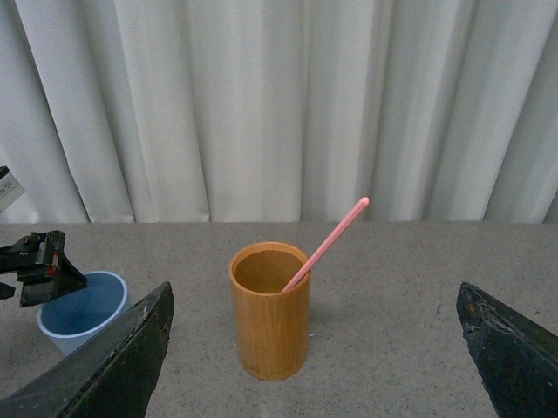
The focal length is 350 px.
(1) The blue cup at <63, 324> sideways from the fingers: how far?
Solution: 23.8 centimeters left, roughly.
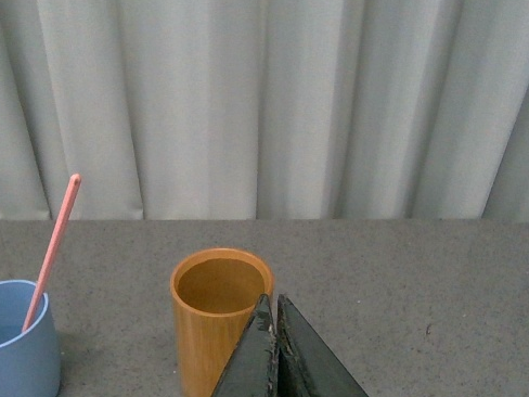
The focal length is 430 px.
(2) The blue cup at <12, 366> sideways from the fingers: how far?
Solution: 17.4 centimeters left, roughly.
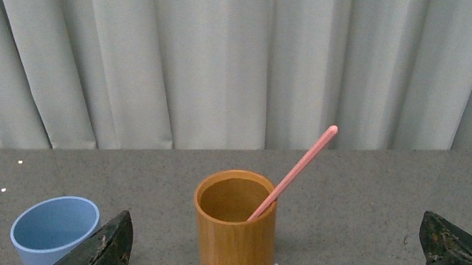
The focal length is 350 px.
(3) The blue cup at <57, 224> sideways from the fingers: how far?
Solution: 20.3 centimeters left, roughly.
